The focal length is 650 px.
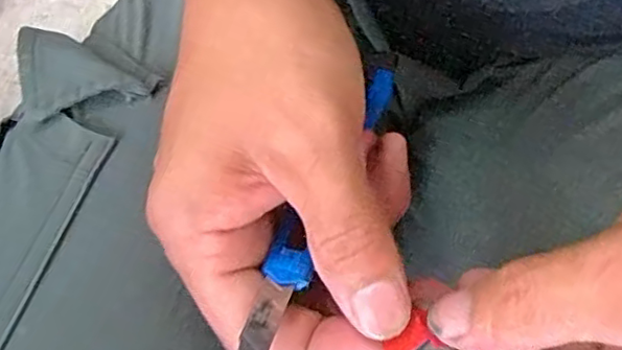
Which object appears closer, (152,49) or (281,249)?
(281,249)

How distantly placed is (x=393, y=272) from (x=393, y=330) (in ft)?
0.052

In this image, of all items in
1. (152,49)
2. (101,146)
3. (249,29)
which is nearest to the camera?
(249,29)

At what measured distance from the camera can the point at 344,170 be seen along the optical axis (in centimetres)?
17.5

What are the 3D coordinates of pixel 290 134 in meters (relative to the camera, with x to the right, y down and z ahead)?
(-0.006, -0.011, 0.173)

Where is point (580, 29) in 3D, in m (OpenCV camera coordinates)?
(0.116, -0.062, 0.274)

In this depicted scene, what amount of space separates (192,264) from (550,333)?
0.097 metres

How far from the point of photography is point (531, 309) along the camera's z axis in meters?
0.161

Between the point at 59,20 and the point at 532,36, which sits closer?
the point at 532,36

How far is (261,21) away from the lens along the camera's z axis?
7.08 inches

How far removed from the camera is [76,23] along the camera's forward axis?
2.476 ft

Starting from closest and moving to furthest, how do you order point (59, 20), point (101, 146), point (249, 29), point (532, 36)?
1. point (249, 29)
2. point (101, 146)
3. point (532, 36)
4. point (59, 20)

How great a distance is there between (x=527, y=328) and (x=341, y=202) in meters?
0.056

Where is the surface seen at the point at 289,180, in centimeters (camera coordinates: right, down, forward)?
(-0.6, 0.1, 17.9)

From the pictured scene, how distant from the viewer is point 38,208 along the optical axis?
224mm

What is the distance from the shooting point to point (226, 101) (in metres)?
0.179

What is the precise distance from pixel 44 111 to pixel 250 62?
0.103 meters

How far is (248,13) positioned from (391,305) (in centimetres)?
9.1

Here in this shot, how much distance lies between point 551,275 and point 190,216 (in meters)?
0.096

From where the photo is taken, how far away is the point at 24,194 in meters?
0.228

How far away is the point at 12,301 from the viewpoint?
208mm

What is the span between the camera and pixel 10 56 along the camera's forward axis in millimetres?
746
